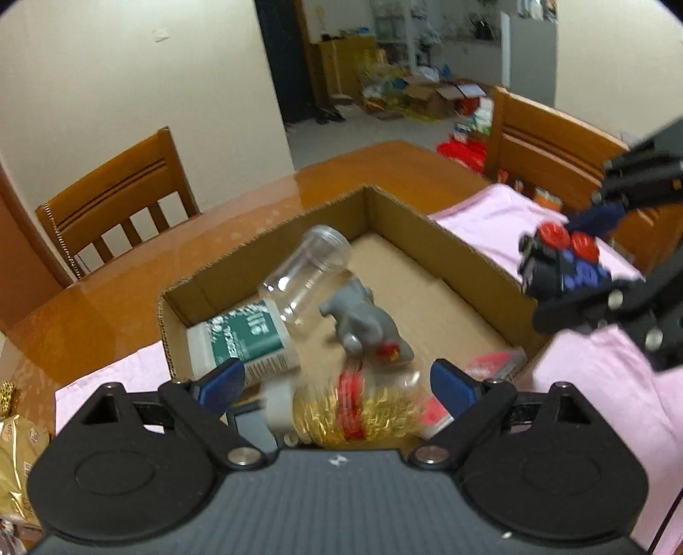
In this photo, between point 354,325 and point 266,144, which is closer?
point 354,325

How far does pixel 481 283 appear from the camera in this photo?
248 mm

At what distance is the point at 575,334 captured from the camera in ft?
0.814

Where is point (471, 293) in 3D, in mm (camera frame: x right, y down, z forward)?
(118, 5, 266)

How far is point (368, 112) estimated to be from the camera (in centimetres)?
313.7

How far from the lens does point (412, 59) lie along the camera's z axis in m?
2.973

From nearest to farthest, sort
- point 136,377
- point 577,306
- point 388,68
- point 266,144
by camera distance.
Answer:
point 577,306 → point 136,377 → point 266,144 → point 388,68

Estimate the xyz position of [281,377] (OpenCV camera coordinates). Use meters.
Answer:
(-0.046, 0.074, 0.252)

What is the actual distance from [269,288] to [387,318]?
4.19 inches

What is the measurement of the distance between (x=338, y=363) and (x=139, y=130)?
188.3 cm

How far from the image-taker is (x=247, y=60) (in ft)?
4.812

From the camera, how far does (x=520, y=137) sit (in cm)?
45.8

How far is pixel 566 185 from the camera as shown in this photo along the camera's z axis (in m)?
0.417

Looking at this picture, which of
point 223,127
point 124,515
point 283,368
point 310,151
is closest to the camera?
point 124,515

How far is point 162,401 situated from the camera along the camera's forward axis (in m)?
0.082

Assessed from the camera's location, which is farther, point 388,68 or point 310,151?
point 388,68

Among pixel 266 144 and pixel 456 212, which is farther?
pixel 266 144

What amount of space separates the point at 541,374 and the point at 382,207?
23.2cm

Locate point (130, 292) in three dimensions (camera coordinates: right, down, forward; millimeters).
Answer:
(-303, 8, 395)

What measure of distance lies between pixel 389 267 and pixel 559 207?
1.242 ft

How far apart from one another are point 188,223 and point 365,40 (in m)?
3.678

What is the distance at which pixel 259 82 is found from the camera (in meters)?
1.592

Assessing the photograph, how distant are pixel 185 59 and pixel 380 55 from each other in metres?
2.690
